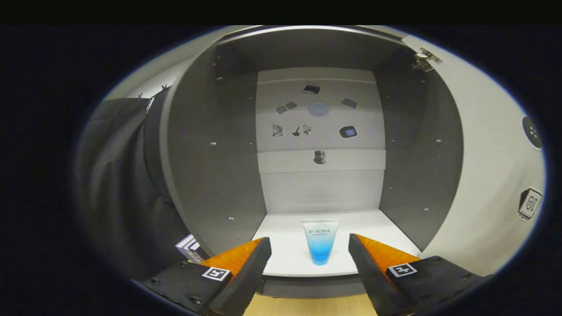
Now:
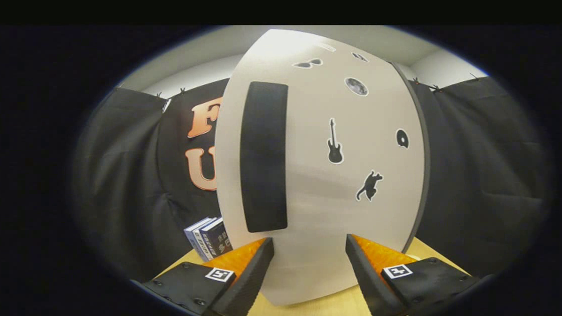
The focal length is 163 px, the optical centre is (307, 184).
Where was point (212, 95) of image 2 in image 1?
hidden
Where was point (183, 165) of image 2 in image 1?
hidden
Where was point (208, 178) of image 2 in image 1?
hidden
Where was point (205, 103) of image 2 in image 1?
hidden
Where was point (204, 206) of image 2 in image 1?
hidden
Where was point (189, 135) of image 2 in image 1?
hidden
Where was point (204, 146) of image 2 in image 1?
hidden
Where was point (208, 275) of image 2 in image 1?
on the gripper
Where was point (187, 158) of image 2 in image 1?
hidden
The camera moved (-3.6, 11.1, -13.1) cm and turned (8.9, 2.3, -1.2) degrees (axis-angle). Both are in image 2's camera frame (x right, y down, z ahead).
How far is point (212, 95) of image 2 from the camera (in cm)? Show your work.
In image 1: hidden, so can't triangulate
Estimated depth ≈ 83.9 cm
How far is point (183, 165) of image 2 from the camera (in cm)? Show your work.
In image 1: hidden, so can't triangulate
Estimated depth ≈ 82.9 cm
